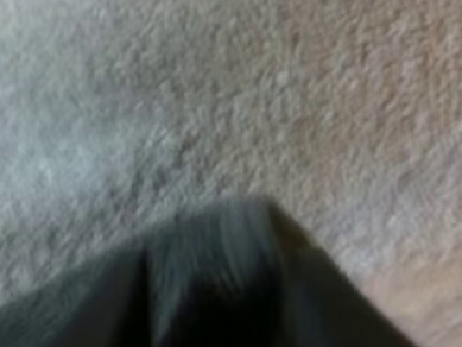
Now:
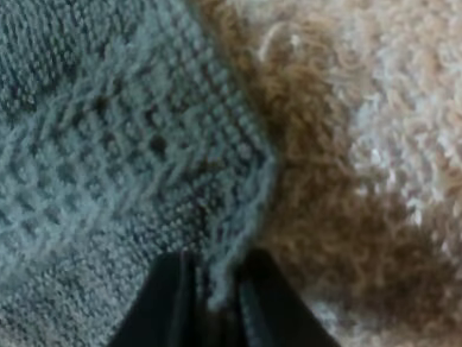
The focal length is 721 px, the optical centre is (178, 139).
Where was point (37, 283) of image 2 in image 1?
out of view
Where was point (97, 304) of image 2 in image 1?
out of view
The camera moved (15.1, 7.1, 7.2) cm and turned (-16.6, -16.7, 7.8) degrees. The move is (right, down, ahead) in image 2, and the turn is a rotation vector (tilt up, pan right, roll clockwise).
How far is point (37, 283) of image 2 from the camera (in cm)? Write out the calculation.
In image 1: out of view, so can't triangulate
Depth ≈ 14.6 cm
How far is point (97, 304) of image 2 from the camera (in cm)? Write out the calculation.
In image 1: out of view, so can't triangulate
Depth ≈ 14.3 cm
